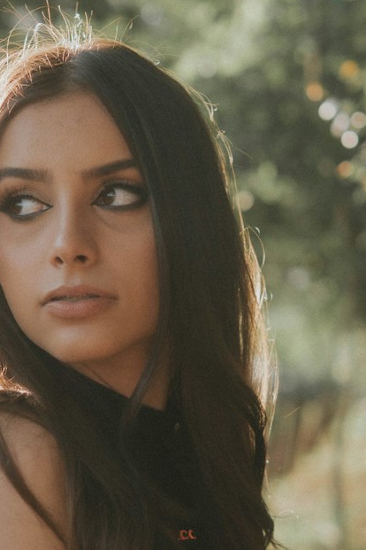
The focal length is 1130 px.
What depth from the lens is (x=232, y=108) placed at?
686 centimetres

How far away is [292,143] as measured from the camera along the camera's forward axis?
6.97 metres

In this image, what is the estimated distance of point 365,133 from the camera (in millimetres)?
5279

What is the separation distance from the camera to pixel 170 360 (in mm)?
1465

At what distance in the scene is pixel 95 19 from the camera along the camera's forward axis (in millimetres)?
9582

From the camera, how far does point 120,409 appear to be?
138 cm

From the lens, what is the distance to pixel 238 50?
6977mm

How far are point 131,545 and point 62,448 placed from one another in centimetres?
13

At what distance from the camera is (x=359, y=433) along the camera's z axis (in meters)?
11.1

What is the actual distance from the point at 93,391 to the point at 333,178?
18.9 ft

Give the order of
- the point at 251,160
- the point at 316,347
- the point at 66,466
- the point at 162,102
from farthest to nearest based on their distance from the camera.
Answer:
1. the point at 316,347
2. the point at 251,160
3. the point at 162,102
4. the point at 66,466

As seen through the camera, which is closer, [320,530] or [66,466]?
[66,466]

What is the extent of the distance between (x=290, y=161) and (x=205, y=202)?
18.5 ft

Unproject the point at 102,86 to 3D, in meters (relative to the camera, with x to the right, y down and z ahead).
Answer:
(-0.10, -0.23, 1.41)

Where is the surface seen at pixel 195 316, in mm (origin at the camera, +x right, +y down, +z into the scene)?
(16, 53, 1443)

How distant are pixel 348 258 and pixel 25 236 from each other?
22.2 feet

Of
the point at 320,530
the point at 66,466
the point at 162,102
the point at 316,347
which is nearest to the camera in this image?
the point at 66,466

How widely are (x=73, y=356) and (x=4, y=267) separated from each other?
0.15 m

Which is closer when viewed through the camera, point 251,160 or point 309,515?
point 251,160

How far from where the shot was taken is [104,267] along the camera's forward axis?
1.36 meters

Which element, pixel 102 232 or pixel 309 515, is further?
pixel 309 515

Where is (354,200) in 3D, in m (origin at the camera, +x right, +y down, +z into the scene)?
(1.05, -0.45, 7.02)

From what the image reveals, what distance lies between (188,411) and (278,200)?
6.30 meters
